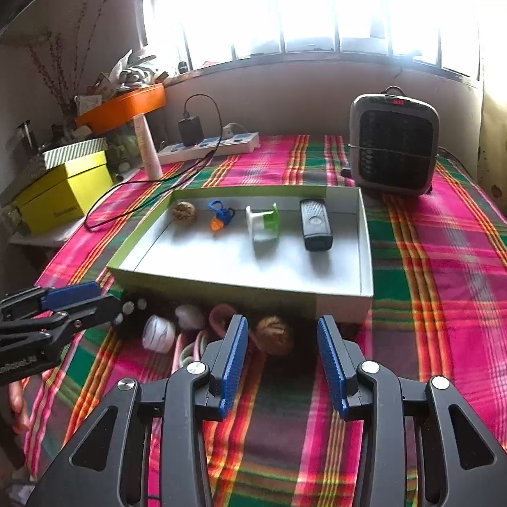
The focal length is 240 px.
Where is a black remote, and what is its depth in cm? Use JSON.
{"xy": [315, 222], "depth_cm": 22.6}
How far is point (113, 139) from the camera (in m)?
0.483
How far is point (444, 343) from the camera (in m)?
0.147
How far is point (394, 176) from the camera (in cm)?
27.0
